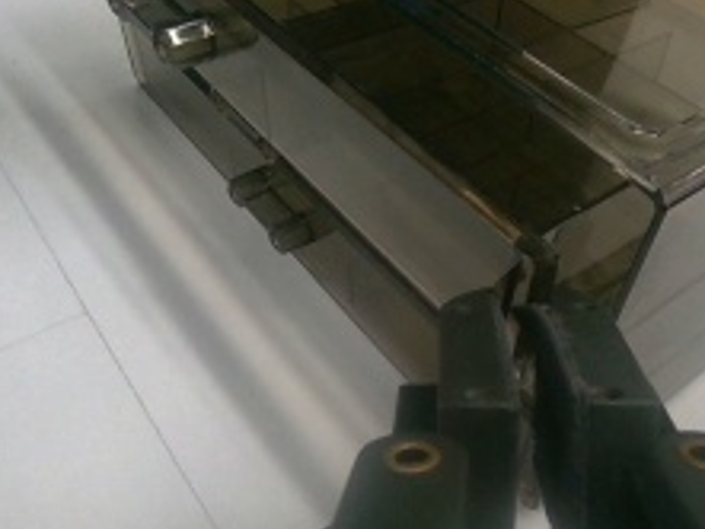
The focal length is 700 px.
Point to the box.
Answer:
(499, 84)

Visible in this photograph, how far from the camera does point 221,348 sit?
8.17 inches

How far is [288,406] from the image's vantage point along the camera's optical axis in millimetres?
193

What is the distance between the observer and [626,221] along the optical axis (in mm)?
82

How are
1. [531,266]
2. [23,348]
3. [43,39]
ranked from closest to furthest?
[531,266]
[23,348]
[43,39]

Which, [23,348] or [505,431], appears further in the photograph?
[23,348]

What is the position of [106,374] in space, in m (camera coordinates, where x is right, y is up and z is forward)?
(-0.067, -0.031, 0.203)

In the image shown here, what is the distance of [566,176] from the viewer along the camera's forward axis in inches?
3.27

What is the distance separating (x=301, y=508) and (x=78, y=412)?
2.63 inches

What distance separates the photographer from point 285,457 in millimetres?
182

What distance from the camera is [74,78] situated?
0.304 metres

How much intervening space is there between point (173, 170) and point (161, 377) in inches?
3.56

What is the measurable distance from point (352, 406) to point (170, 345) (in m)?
0.057

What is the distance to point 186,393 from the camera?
19.7 cm

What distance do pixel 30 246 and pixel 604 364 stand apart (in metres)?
0.209

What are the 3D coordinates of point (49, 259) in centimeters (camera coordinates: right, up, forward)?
(-9.4, 0.1, 23.4)

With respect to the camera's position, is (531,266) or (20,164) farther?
(20,164)

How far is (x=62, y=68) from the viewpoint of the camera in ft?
1.015
